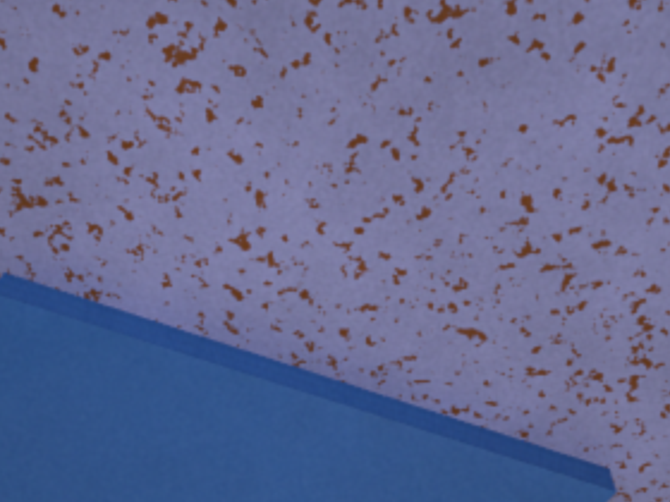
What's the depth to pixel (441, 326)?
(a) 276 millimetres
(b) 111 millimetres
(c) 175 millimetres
b
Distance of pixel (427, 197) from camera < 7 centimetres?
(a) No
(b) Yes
a
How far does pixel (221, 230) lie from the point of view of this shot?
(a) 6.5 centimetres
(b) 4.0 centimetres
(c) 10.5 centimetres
c
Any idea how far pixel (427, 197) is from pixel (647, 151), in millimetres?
29 millimetres
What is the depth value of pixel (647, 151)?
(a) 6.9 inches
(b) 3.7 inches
b
